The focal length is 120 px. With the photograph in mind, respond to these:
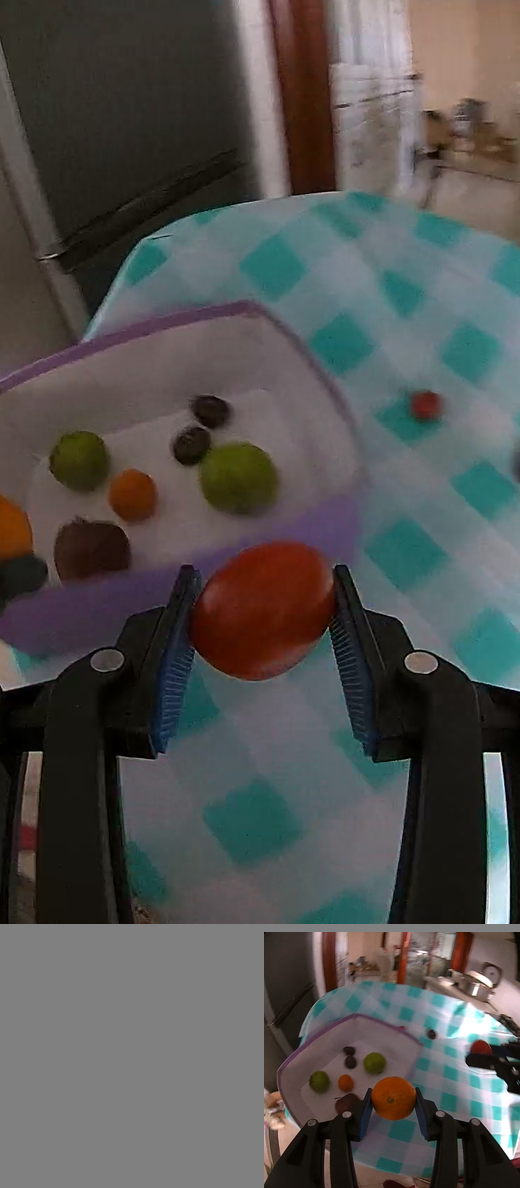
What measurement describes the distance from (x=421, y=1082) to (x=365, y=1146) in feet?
0.79

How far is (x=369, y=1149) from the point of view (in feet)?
0.73

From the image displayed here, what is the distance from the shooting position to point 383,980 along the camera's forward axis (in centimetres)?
212.4

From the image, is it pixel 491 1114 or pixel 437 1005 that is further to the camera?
pixel 437 1005

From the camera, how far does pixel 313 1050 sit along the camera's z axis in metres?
0.29

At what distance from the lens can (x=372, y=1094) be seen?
10.2 centimetres

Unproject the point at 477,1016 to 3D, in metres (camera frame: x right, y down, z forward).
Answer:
(0.398, -0.206, 0.437)

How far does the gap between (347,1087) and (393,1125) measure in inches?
5.88

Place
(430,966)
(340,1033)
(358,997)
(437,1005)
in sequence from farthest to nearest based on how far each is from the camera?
(430,966), (437,1005), (358,997), (340,1033)

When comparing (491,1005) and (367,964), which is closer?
(491,1005)

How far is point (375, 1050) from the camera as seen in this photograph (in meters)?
0.41

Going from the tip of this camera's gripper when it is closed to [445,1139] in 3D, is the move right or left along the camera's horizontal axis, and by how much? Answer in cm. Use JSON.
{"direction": "right", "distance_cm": 2.7}

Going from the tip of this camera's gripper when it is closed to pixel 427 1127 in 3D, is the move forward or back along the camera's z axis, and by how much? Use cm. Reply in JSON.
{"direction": "back", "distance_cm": 6.2}

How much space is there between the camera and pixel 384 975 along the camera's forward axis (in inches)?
78.10

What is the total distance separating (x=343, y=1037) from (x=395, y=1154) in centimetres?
36.9

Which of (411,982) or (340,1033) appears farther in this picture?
(411,982)

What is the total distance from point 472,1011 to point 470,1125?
0.56 m

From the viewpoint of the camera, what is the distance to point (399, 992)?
477mm

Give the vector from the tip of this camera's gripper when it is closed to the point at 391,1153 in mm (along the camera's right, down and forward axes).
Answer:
(-4, 179, 91)

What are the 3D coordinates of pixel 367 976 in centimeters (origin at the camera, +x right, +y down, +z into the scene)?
(-88.0, -297.1, 352.7)

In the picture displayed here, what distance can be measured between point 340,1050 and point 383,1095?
0.34 m

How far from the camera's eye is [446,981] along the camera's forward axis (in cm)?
84.0

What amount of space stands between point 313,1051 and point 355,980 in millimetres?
3878

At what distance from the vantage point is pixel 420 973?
1.18m

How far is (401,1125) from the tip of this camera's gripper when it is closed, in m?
0.19

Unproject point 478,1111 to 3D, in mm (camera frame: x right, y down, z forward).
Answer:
(276, 166, 293)

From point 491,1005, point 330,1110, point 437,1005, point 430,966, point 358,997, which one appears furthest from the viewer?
point 430,966
